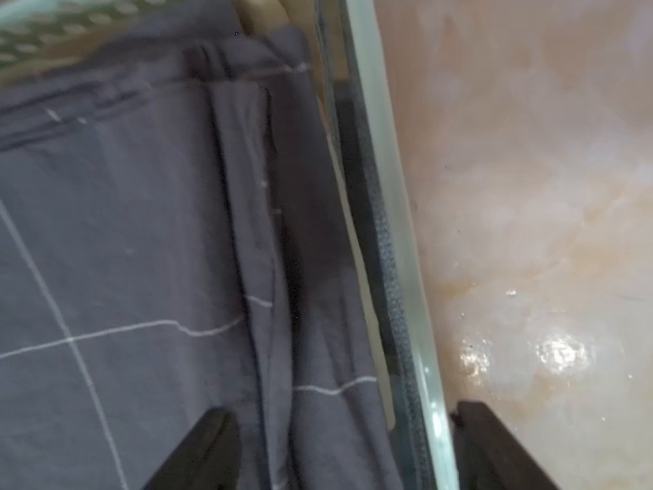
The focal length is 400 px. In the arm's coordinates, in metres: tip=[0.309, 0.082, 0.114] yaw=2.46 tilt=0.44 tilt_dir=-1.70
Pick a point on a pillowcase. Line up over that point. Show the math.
Pillowcase: at (44, 261)
Going straight down, the gripper lands at: (366, 366)
Gap right in the picture ≈ -0.105 m
Gap up in the picture ≈ 0.032 m
Picture right, in the arm's axes = (cos(yaw), sin(yaw)) = (cos(2.46), sin(2.46)) = (-0.777, 0.630)
Picture up, in the arm's axes = (-sin(yaw), cos(yaw)) = (-0.630, -0.777)
Move = gap right · picture right + gap up · picture up = -0.105 · (-0.777, 0.630) + 0.032 · (-0.630, -0.777) = (0.061, -0.091) m
New position = tip + move = (0.309, 0.082) + (0.061, -0.091) = (0.370, -0.009) m
Length of the move = √(0.061² + (-0.091)²) = 0.110 m
Lined up already (within 0.02 m)? 0.110 ≥ 0.02, so no
